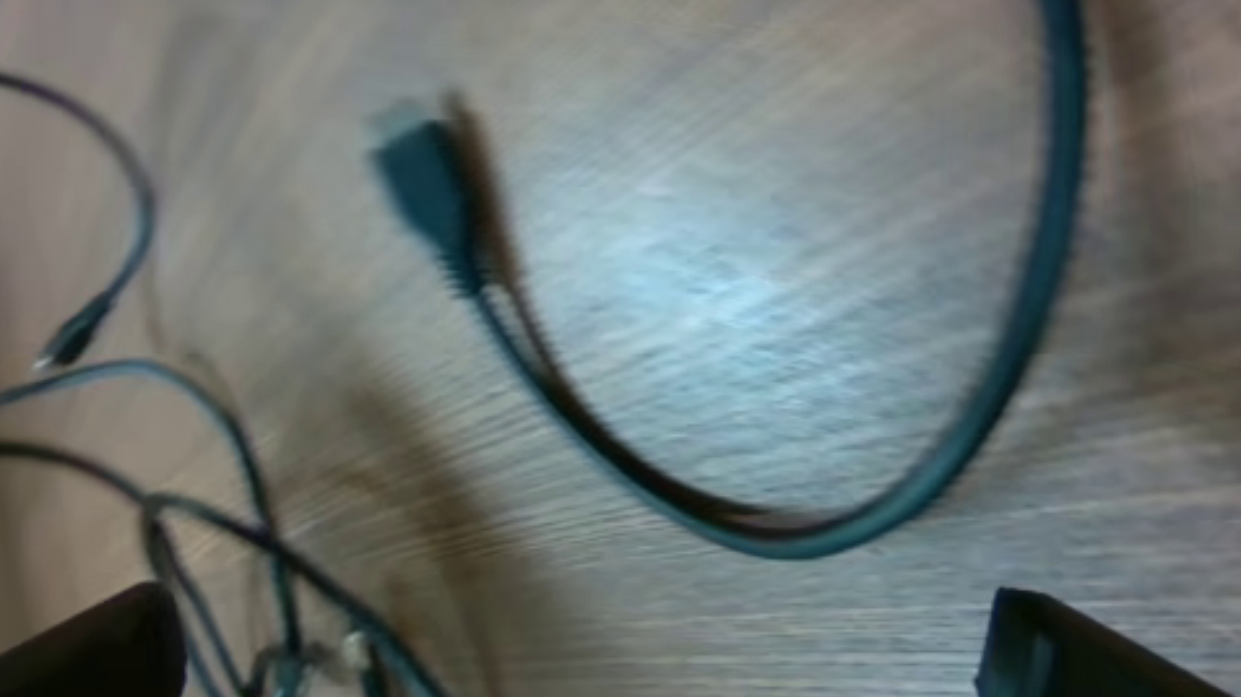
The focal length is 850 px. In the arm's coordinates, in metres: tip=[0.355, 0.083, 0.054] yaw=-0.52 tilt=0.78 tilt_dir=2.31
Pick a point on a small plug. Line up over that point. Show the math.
Small plug: pixel (422, 152)
Going straight down, the gripper lands at: (872, 466)
Gap right in the image ≈ -0.118 m
Gap up in the image ≈ 0.051 m
Image right, in the arm's axes = (cos(yaw), sin(yaw)) = (cos(-0.52), sin(-0.52)) = (0.868, -0.497)
Image up, in the arm's axes = (-sin(yaw), cos(yaw)) = (0.497, 0.868)
Move = gap right × image right + gap up × image up = -0.118 × (0.868, -0.497) + 0.051 × (0.497, 0.868) = (-0.077, 0.103) m
Target = tip + move = (0.355, 0.083) + (-0.077, 0.103) = (0.278, 0.186) m
Length of the move = √((-0.077)² + 0.103²) = 0.129 m
Lined up before the move (within 0.02 m)? 0.129 ≥ 0.02, so no
